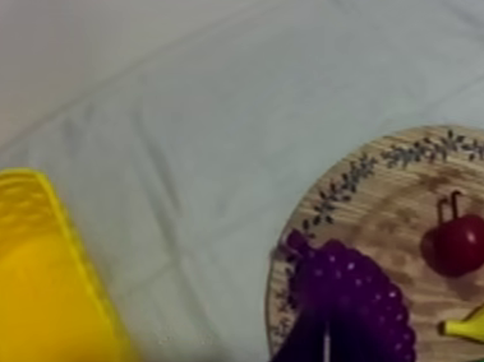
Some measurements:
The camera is 0.419 metres above the table.
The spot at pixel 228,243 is 0.000 metres above the table.
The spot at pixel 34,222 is 0.028 metres above the table.
